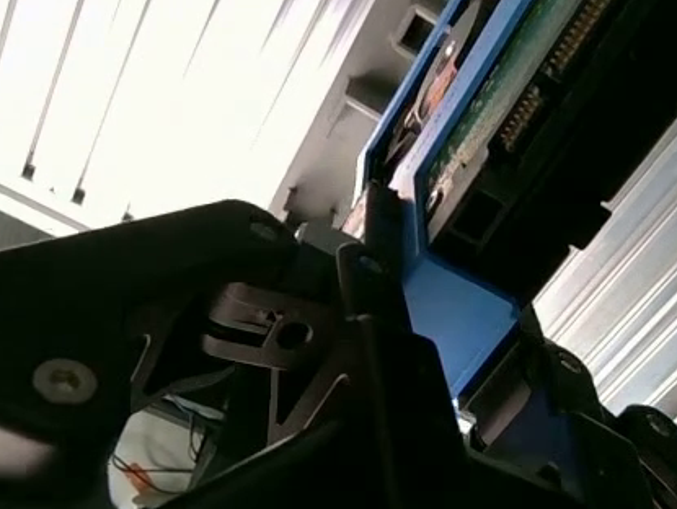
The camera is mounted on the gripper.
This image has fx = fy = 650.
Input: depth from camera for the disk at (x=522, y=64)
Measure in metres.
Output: 0.127 m
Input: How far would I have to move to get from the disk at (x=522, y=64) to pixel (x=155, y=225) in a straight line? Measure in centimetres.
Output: 7.6 cm
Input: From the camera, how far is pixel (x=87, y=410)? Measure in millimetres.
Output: 70 mm
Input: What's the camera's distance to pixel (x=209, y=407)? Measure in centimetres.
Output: 138.9 cm
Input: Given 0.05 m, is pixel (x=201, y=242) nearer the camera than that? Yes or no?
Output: no
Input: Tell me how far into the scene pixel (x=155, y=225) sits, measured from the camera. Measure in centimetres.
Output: 10.2 cm
